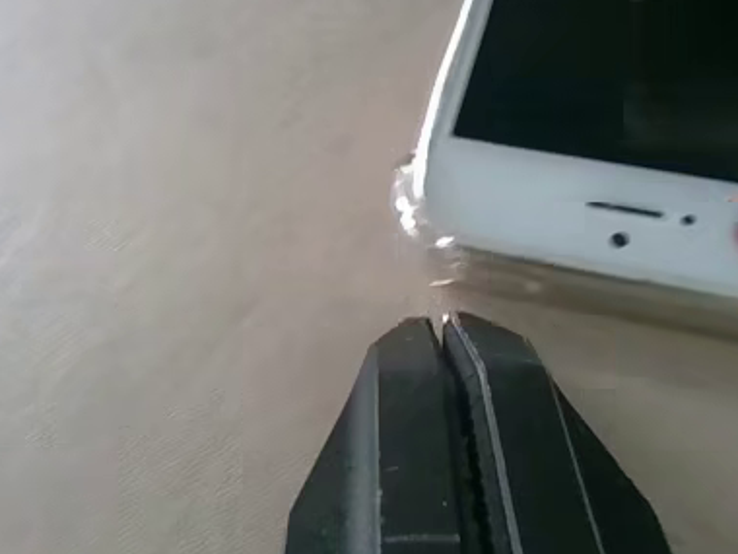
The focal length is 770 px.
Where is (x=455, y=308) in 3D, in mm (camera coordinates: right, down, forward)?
(12, 4, 107)

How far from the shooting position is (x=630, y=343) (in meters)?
0.102

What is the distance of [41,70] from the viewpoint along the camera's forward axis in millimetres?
142

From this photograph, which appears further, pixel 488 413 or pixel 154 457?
pixel 154 457

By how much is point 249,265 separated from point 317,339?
16 millimetres

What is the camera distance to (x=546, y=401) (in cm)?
7.2

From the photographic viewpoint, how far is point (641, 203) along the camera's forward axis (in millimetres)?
100

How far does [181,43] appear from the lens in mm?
138

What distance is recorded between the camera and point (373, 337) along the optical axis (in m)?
0.106

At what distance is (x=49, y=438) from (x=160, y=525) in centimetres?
2.3

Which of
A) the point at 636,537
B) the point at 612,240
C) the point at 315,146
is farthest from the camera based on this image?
the point at 315,146

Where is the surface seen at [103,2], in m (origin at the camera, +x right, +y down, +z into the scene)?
(-0.051, -0.053, 0.147)

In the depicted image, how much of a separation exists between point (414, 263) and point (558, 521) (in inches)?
2.22

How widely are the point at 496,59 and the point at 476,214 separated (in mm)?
26

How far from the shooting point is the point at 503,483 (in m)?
0.062

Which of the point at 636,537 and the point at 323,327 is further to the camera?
the point at 323,327

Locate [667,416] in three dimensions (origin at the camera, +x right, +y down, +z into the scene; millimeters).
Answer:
(38, 18, 96)

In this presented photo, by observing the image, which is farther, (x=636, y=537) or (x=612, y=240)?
(x=612, y=240)

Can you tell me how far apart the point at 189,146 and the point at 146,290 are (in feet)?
0.086

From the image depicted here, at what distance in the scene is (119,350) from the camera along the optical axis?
0.368 feet

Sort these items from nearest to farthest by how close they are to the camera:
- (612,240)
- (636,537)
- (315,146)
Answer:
(636,537)
(612,240)
(315,146)

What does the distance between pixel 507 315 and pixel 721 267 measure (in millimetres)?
28

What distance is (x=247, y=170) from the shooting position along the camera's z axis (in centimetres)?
12.2
